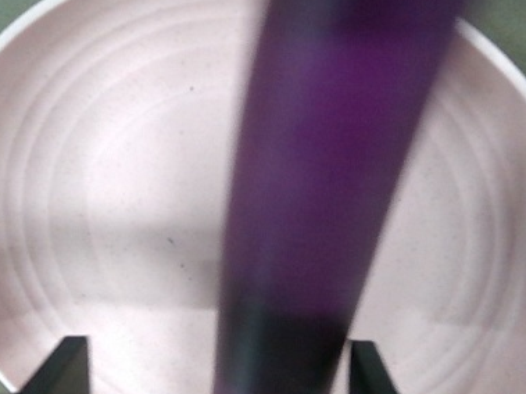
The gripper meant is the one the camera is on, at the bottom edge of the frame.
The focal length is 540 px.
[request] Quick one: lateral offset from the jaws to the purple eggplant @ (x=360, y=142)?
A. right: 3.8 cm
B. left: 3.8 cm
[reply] A. right: 3.8 cm
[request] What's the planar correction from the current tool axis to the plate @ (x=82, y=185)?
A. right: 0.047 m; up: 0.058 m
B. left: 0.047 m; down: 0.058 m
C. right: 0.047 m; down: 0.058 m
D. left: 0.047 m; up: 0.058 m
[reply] D. left: 0.047 m; up: 0.058 m
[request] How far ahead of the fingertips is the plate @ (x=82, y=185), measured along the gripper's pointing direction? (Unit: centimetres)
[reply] 2.2 cm
